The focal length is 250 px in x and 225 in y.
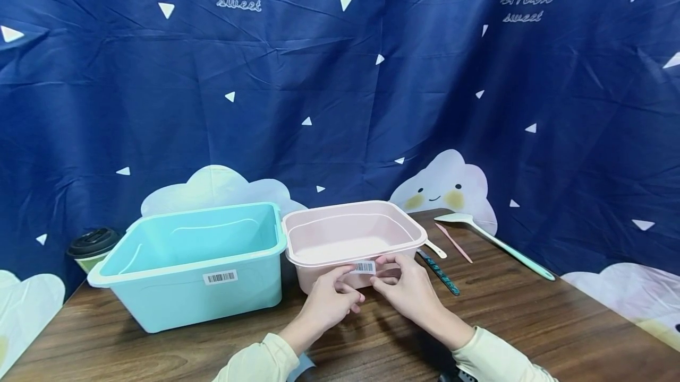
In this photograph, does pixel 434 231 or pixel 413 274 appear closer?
pixel 413 274

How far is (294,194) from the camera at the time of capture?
2.306 ft

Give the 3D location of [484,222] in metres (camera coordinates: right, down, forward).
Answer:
(0.431, 0.103, 0.726)

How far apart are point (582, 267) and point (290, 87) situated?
2.430ft

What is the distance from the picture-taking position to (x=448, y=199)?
32.79 inches

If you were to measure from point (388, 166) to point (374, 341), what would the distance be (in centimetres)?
44.3

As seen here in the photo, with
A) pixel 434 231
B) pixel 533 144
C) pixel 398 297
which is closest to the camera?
pixel 398 297

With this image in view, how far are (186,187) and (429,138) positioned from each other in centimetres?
61.5

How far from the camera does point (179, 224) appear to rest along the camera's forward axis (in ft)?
1.873

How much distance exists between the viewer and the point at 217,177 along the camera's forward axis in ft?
1.934

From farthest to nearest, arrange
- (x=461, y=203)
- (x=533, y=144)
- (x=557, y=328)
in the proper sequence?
(x=461, y=203), (x=533, y=144), (x=557, y=328)

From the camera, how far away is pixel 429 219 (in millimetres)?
791

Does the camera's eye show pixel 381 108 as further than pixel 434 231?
No

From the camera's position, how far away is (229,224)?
590 millimetres

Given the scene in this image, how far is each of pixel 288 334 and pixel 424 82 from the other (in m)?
0.613

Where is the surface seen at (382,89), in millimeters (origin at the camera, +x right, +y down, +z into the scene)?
(114, -264, 596)

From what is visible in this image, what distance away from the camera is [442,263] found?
1.962ft

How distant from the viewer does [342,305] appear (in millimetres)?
364

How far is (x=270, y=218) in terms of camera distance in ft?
1.998

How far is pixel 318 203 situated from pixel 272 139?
240mm

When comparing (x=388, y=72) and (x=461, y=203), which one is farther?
(x=461, y=203)

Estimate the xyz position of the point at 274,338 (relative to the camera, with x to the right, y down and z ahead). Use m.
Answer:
(-0.075, 0.208, 0.321)

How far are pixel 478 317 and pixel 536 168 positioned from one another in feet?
1.266
